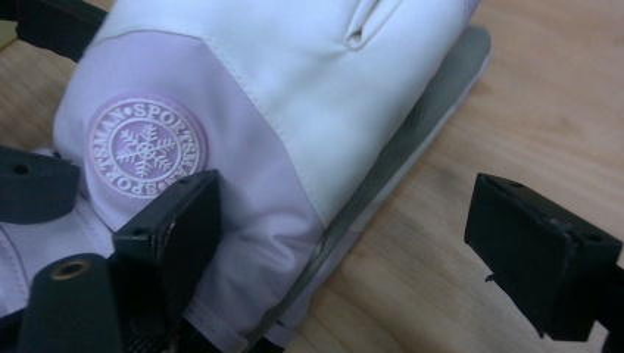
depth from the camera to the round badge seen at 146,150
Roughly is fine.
4 in from the camera.
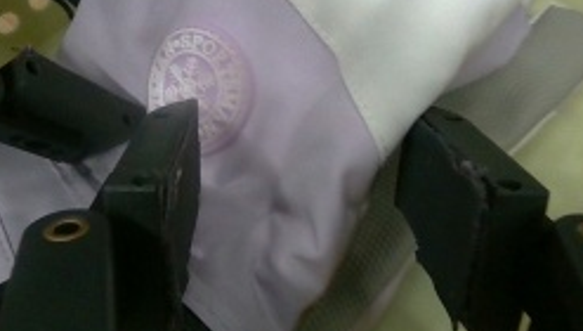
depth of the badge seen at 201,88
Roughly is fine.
4 in from the camera.
